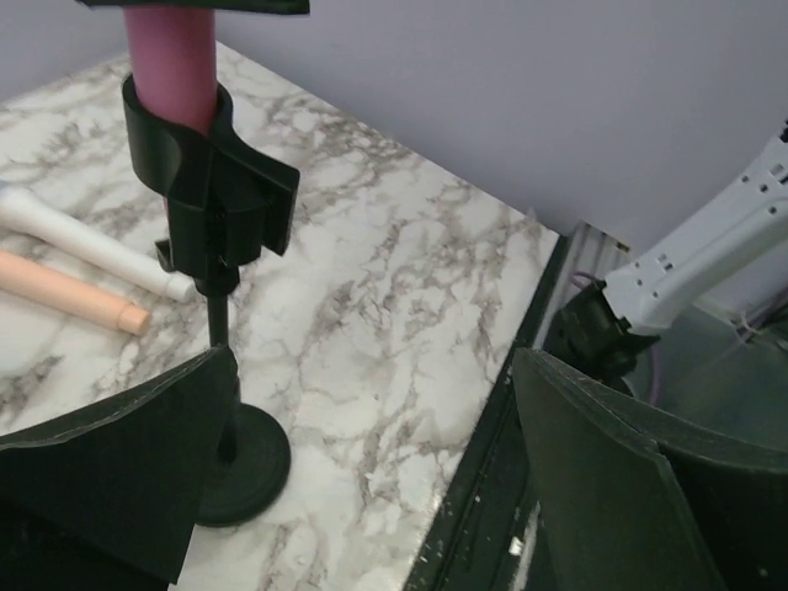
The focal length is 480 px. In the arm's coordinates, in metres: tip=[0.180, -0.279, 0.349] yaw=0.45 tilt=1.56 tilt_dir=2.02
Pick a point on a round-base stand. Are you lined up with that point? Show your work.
Round-base stand: pixel (244, 483)
Spot straight below the gripper: (289, 567)
Error right in the image ≈ -0.047 m
Error up in the image ≈ 0.061 m
Image right, in the arm's axes = (cos(yaw), sin(yaw)) = (cos(0.45), sin(0.45)) = (0.900, 0.435)
Image up, in the arm's axes = (-sin(yaw), cos(yaw)) = (-0.435, 0.900)
Move = error right × image right + error up × image up = -0.047 × (0.900, 0.435) + 0.061 × (-0.435, 0.900) = (-0.069, 0.034) m
Goal = tip + move = (0.180, -0.279) + (-0.069, 0.034) = (0.111, -0.245) m
Length of the move = √((-0.069)² + 0.034²) = 0.077 m
Lined up (within 0.02 m)? 0.077 ≥ 0.02, so no
